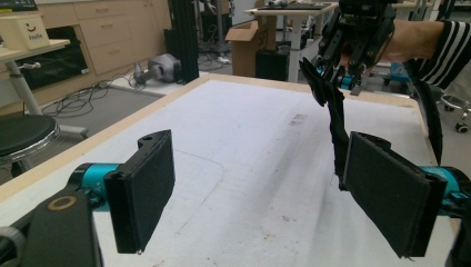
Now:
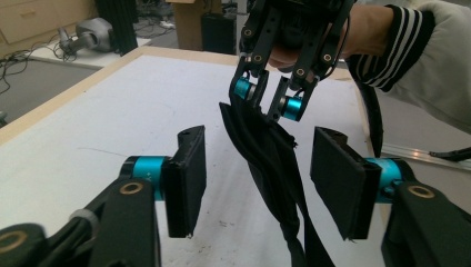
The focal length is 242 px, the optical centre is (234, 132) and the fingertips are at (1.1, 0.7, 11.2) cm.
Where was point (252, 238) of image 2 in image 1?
[314, 234]
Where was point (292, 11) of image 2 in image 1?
[351, 30]
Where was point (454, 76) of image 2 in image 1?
out of view
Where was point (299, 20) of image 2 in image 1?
[356, 35]
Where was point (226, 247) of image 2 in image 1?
[289, 238]
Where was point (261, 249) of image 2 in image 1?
[322, 244]
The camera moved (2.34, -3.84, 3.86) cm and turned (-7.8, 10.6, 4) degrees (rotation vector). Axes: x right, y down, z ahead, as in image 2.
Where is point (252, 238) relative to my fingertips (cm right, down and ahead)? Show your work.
Same point in image 1: (314, 234)
Lens distortion: small
Corrected for the turn = (314, 234) rotated by (7.8, -10.6, -4) degrees = (269, 190)
Parallax in y = 190 - 238 = -48 px
Pixels from centre = 190 - 132 = 58 px
Depth = (focal length * move down - pixels from centre * move ahead) / parallax = (242 * (-3.84) - 58 * 3.86) / (-48) = (-929.28 - 223.88) / (-48) = -1153.16 / (-48) = 24.0 cm
Right of the camera = (x - centre x) * depth / focal length = (252 - 234) * 24.0 / 242 = 1.8 cm
Down from the camera = (y - centre y) * depth / focal length = (238 - 132) * 24.0 / 242 = 10.5 cm
From the fingertips = (right, down, depth) - fingertips = (1.8, 10.5, 24.0) - (1.1, 0.7, 11.2) = (0.7, 9.8, 12.8) cm
Between the fingers? no
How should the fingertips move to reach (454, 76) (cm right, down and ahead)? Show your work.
Same point in image 1: out of view, so can't triangulate
Depth by eye: about 24.3 cm
Right of the camera: about 22.4 cm
Down from the camera: about -5.7 cm
From the fingertips = (right, down, depth) - fingertips = (22.4, -5.7, 24.3) - (1.1, 0.7, 11.2) = (21.3, -6.4, 13.1) cm
Between the fingers? no
